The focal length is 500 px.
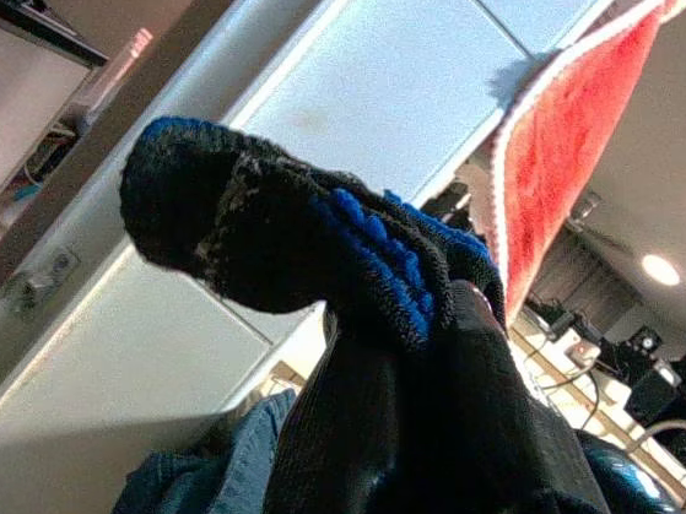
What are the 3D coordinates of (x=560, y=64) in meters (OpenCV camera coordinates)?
(0.157, -0.139, 0.354)

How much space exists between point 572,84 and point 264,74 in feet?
0.80

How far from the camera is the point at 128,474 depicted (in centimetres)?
34.5

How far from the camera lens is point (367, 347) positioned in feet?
0.21

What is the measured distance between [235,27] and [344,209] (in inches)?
11.39

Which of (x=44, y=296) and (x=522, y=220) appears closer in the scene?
(x=44, y=296)

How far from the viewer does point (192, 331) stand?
357 millimetres

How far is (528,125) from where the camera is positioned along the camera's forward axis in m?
0.37

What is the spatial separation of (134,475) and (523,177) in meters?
0.36

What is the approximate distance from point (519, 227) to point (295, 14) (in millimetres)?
238

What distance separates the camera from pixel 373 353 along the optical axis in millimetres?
63

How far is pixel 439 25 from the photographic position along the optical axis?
34.1 centimetres

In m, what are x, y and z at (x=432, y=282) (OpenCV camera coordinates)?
(0.012, 0.004, 0.069)

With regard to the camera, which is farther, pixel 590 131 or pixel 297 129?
pixel 590 131

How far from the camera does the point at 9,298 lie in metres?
0.33

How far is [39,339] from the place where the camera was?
0.34 metres

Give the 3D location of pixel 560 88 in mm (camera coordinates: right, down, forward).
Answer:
(168, -130, 380)

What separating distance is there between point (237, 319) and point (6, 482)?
0.680ft

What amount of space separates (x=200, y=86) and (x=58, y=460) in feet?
0.94

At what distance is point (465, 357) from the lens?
6.2 cm

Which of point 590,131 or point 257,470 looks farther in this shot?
point 590,131
